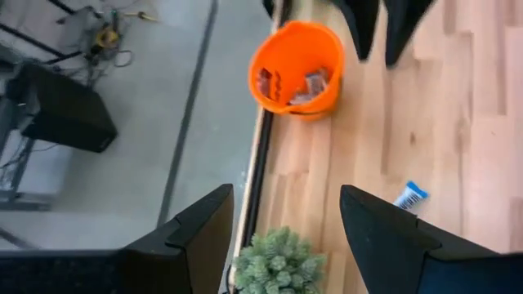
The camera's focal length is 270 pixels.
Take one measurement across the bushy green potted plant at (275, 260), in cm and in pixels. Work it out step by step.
Actual size ≈ 14.3 cm
Endpoints: (234, 260), (324, 260)
Size in pixels = 324 - 234 = 90 px
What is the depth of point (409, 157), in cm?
46.0
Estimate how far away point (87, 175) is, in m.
2.275
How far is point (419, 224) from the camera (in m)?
0.071
